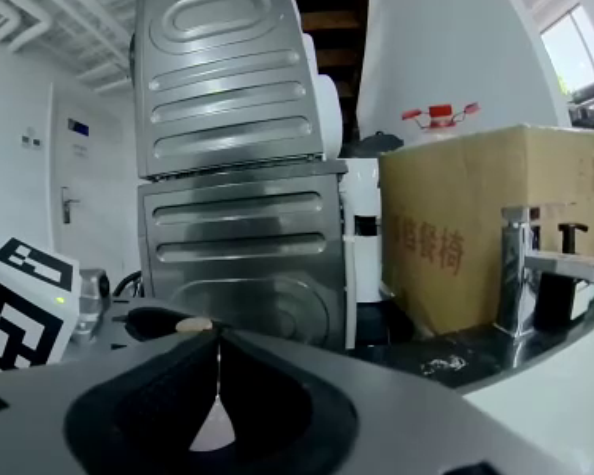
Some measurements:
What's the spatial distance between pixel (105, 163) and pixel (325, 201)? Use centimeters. 247.7
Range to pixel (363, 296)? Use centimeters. 119.3
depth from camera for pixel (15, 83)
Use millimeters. 712
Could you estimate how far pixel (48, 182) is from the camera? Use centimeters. 116.8
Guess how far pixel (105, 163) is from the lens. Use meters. 1.857
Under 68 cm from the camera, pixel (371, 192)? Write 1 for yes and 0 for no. 0
